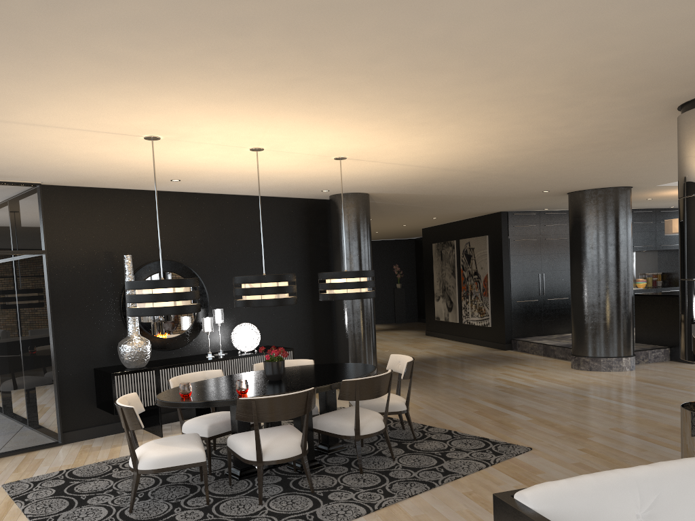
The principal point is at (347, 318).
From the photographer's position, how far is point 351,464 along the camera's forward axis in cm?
516

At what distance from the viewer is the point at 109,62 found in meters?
2.94

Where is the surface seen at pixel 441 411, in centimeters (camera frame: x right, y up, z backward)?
(110, -109, -700)

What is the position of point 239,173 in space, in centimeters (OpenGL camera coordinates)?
(-111, 148, -613)

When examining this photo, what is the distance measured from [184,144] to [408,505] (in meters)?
3.24

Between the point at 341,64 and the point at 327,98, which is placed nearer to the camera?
the point at 341,64

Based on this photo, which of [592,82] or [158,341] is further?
[158,341]

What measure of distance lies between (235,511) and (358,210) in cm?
481

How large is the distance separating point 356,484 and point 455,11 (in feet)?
11.1

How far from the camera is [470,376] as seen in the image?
9.22 m

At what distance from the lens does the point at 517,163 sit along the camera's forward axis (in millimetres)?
6357

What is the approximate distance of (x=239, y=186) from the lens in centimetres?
696

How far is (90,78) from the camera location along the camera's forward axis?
10.3ft

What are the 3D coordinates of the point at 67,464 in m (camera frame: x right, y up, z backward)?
(-2.63, -1.38, -5.64)

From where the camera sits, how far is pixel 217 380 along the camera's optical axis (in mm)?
5321

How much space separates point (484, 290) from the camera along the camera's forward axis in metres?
12.4

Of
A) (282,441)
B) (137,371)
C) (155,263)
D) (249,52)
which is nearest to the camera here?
(249,52)

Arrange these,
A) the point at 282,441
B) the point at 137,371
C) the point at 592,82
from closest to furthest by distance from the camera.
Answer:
the point at 592,82, the point at 282,441, the point at 137,371

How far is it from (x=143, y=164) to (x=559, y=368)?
22.8ft

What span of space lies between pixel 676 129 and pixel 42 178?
5.84m

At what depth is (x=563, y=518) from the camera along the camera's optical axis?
221 cm

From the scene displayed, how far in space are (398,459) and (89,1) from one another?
4074 millimetres
